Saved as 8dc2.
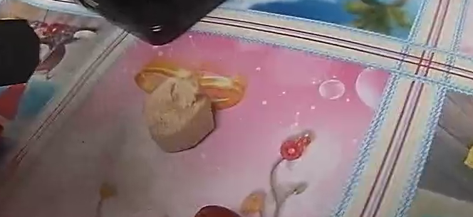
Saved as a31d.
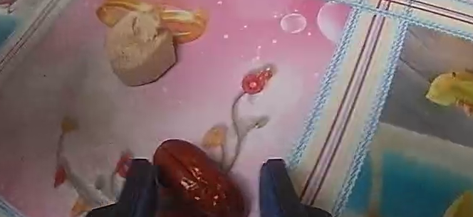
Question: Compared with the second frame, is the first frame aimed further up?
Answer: yes

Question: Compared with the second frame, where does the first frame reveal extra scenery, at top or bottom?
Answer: top

